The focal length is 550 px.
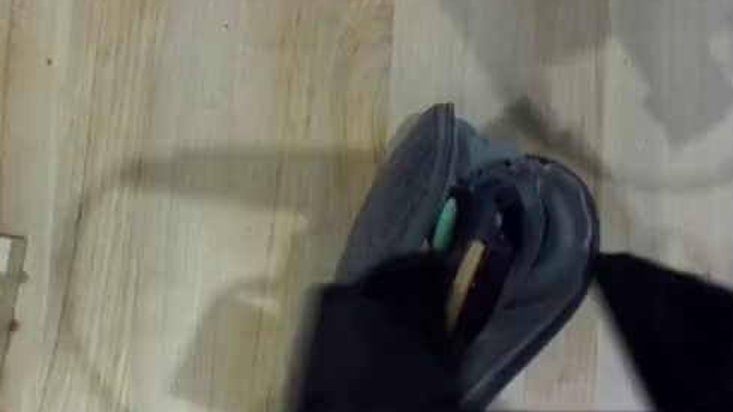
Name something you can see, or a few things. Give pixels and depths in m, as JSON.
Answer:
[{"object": "pen", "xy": [466, 280], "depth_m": 0.287}]

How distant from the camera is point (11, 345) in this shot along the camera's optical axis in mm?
303

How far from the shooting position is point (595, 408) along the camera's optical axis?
1.064ft

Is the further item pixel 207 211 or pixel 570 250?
pixel 207 211

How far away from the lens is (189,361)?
1.014ft

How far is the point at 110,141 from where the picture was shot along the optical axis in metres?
0.316

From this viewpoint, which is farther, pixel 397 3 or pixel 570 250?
pixel 397 3

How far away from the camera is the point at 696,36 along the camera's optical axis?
1.144 ft

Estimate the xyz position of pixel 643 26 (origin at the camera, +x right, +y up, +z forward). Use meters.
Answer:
(0.178, 0.115, 0.346)

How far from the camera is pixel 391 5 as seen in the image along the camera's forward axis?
33.5 centimetres

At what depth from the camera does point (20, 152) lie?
12.27 inches

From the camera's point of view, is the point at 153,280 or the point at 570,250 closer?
the point at 570,250

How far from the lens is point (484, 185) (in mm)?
304

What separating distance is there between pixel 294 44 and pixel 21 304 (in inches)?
8.27

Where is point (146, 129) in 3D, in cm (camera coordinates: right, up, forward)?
(-12.5, 4.3, 31.8)

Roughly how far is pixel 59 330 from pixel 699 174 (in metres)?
0.393

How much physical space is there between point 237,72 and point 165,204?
0.284 ft
